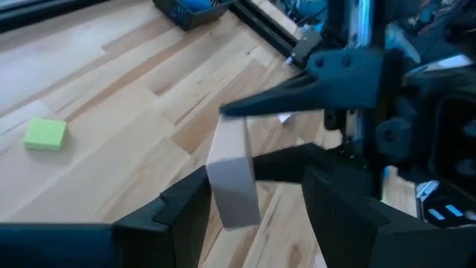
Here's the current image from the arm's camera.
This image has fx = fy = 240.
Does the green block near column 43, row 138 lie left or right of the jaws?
Left
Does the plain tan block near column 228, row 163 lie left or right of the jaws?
Left
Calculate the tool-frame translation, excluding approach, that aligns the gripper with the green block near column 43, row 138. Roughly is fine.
22 centimetres left / 3 centimetres down
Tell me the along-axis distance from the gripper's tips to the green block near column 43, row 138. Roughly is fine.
Approx. 14 centimetres
